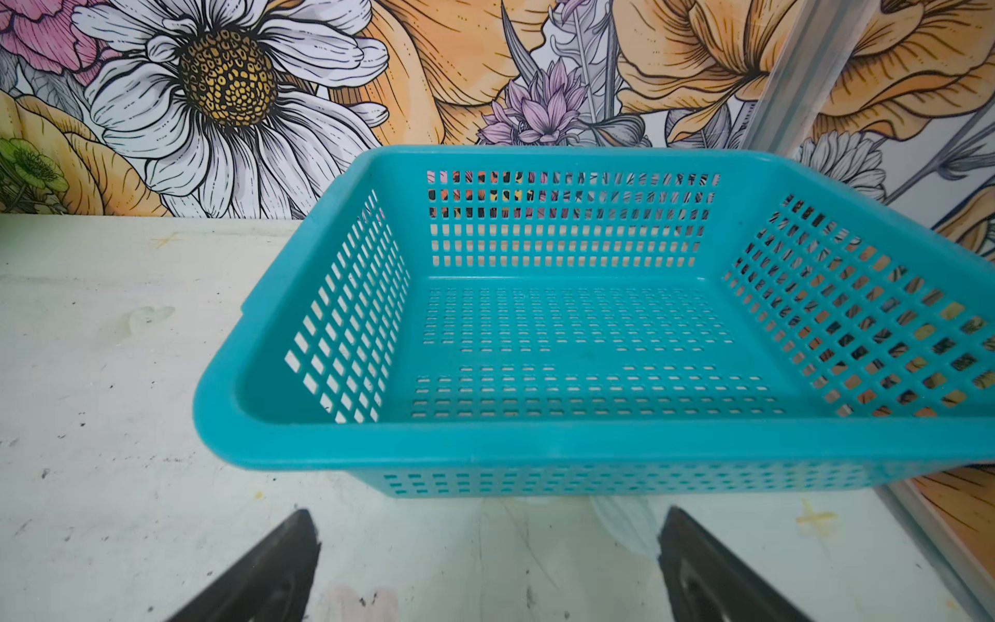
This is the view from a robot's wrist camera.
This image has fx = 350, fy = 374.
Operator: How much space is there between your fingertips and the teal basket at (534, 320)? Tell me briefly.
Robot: Distance from the fingertips to the teal basket: 0.213m.
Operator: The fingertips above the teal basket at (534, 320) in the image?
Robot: No.
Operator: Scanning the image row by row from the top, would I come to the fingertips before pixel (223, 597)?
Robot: Yes.
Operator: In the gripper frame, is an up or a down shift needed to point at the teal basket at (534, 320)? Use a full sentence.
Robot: Go down.
